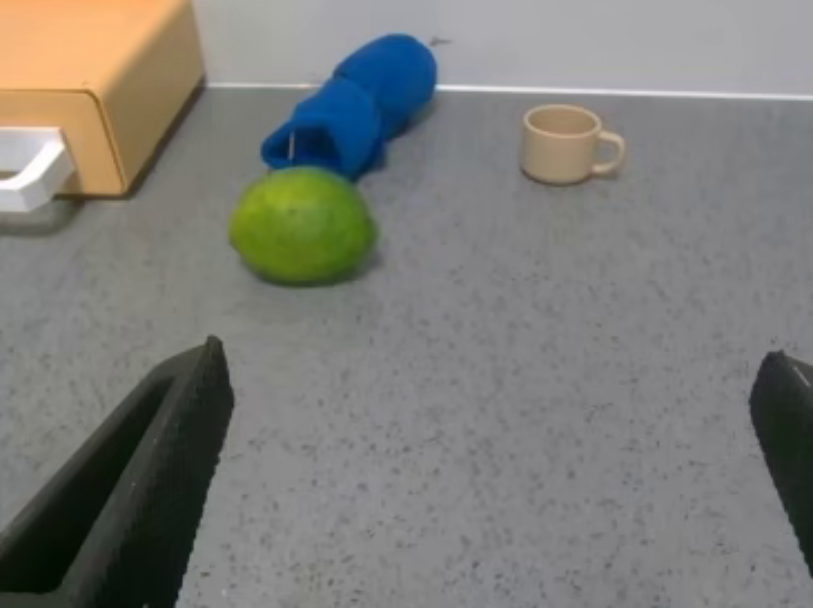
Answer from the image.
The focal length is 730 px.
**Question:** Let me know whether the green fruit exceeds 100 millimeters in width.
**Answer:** no

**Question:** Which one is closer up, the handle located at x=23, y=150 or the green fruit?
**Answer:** the green fruit

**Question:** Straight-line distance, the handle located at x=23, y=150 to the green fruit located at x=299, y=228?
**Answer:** 219 millimeters

